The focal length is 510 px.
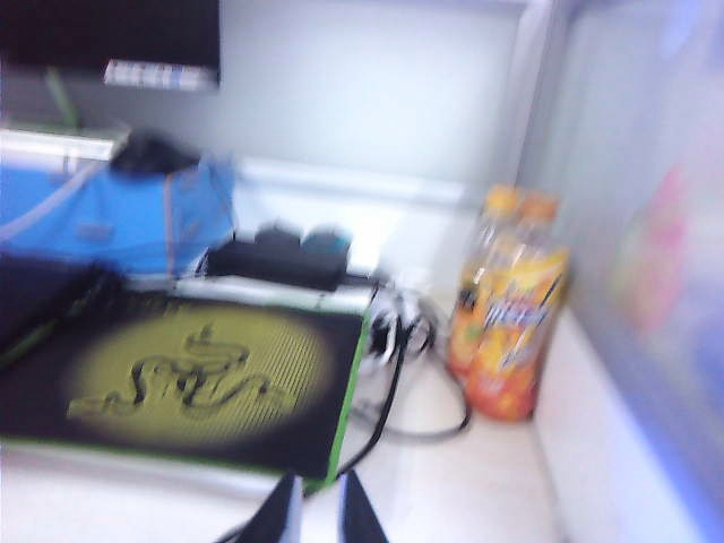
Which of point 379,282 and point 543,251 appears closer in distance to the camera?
point 543,251

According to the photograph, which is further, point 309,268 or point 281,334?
point 309,268

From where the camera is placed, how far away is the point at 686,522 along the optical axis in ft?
0.816

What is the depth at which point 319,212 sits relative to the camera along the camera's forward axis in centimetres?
74.6

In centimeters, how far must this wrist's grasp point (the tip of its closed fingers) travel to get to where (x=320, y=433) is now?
28.7

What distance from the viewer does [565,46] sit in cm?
61.2

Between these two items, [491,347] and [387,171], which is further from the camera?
[387,171]

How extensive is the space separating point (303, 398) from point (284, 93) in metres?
0.474

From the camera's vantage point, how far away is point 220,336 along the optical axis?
47.9cm

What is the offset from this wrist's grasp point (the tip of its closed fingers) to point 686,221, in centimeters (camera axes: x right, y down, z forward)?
(19.2, -6.5, 20.2)

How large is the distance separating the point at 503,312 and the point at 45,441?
0.366 meters

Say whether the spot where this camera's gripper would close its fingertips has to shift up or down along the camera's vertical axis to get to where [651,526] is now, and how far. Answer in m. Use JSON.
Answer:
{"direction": "down", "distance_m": 0.101}

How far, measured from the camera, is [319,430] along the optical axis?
37.2 cm

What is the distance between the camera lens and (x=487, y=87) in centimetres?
69.2

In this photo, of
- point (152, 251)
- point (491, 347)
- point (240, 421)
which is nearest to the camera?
point (240, 421)

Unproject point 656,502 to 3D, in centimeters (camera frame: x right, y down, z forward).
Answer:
(15.4, 12.5, 27.6)

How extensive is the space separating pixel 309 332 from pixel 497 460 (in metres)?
0.206

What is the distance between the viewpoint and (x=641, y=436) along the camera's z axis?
0.992 feet

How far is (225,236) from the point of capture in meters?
0.685

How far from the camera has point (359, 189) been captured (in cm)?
72.9

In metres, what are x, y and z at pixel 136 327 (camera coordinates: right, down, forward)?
(-0.217, 0.054, 0.482)

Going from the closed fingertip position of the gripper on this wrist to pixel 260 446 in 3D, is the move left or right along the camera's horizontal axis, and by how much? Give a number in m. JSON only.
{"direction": "left", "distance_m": 0.065}

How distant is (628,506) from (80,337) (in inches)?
17.44

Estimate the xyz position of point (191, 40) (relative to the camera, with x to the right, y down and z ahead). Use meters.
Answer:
(-0.211, -0.274, 0.617)

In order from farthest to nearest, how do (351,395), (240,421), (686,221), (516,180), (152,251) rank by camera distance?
1. (516,180)
2. (152,251)
3. (351,395)
4. (240,421)
5. (686,221)

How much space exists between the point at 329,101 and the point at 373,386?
0.403m

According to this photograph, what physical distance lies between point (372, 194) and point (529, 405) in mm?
363
